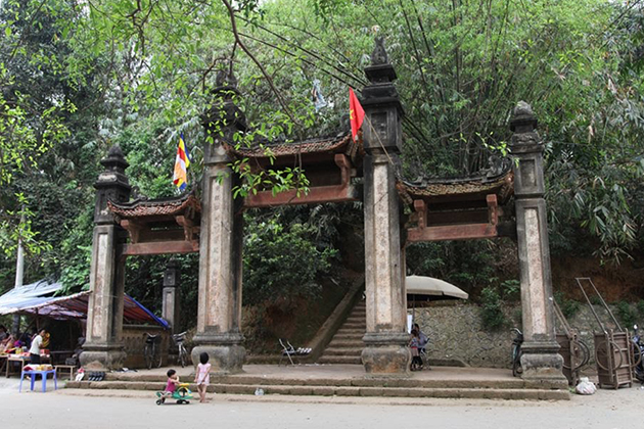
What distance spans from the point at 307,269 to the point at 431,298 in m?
3.38

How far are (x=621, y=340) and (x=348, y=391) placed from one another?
5.20 m

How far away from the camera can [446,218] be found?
416 inches

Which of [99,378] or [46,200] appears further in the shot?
[46,200]

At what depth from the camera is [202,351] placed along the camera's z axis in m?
10.9

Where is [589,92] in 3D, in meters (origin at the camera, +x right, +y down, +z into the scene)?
(6.30, -2.88, 13.29)

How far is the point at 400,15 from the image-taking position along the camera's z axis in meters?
14.1

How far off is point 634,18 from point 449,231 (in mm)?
4617

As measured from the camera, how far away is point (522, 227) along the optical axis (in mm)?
10070

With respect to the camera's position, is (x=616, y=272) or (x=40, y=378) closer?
(x=40, y=378)

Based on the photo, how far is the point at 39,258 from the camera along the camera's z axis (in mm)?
16656

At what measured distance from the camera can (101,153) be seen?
2003 cm

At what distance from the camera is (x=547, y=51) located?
1316 centimetres

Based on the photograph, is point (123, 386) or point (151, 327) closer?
point (123, 386)

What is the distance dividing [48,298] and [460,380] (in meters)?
11.2

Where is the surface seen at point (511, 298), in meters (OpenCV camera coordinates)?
(5.56, 2.47, 16.55)

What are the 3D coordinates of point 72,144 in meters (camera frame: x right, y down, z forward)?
(-9.11, -2.55, 20.55)

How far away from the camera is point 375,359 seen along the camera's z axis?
991 cm

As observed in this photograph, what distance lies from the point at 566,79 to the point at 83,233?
1401cm

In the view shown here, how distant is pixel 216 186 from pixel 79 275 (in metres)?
7.01

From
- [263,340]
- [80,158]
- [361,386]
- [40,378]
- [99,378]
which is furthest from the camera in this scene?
[80,158]

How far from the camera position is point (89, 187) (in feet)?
65.6

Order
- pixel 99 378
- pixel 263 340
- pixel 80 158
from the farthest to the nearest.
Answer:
pixel 80 158, pixel 263 340, pixel 99 378
